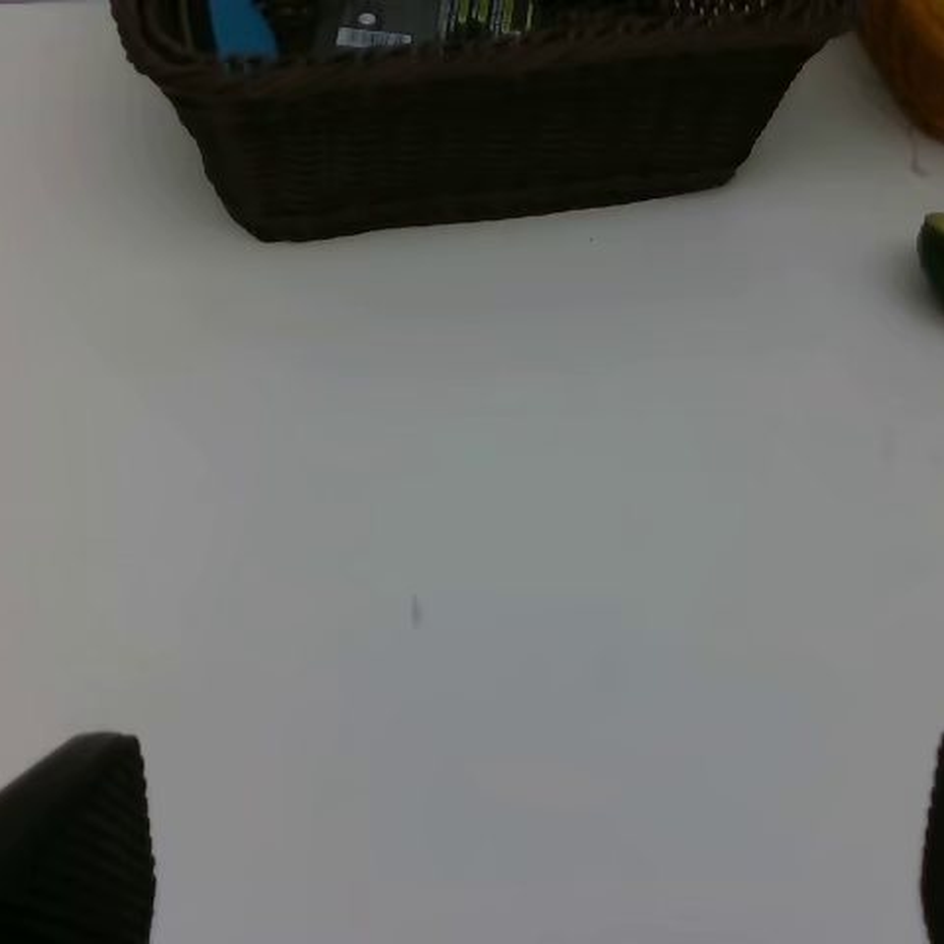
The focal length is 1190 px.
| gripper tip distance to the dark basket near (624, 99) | 42.4cm |
